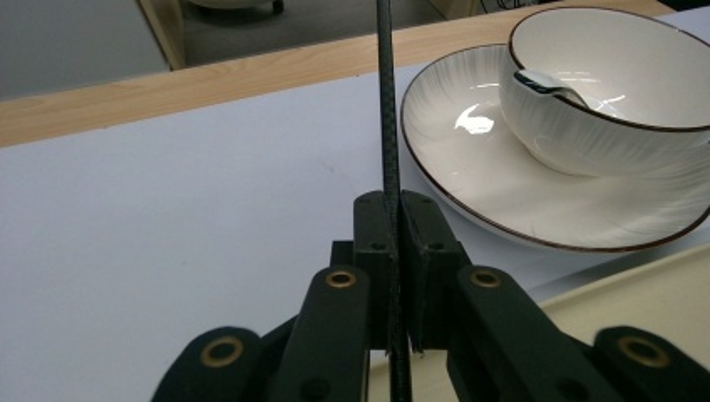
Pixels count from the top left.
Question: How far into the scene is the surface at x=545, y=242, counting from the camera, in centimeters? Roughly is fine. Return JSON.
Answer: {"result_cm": 17}

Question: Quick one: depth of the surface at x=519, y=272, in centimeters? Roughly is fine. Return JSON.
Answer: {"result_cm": 19}

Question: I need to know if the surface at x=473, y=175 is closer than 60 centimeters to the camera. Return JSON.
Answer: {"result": true}

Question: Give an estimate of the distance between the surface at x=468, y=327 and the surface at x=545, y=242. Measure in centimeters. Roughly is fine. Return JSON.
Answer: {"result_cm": 13}

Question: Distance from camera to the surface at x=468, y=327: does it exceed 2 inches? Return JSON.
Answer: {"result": true}

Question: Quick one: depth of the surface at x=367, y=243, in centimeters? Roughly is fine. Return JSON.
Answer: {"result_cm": 8}

